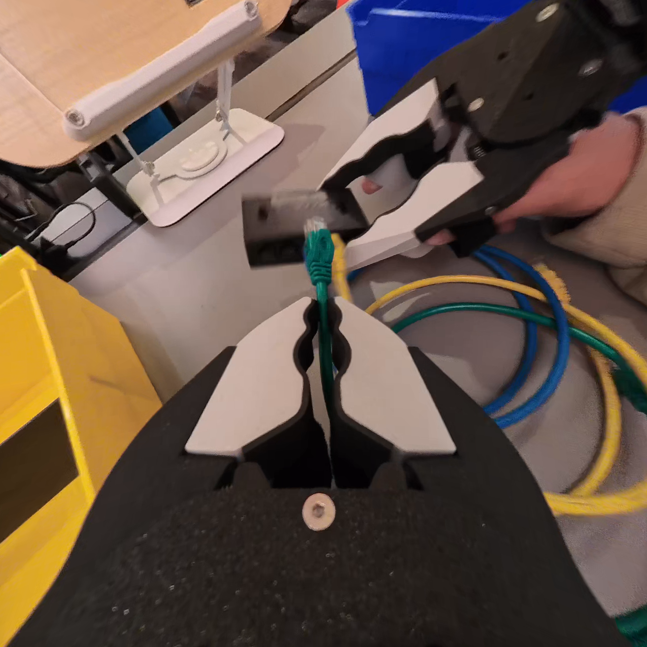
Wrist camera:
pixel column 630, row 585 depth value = 13.8 cm
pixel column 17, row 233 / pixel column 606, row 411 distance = 59.8 cm
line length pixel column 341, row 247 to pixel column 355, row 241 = 1.0 cm
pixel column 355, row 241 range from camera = 17.8 cm
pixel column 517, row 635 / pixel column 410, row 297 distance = 21.5 cm
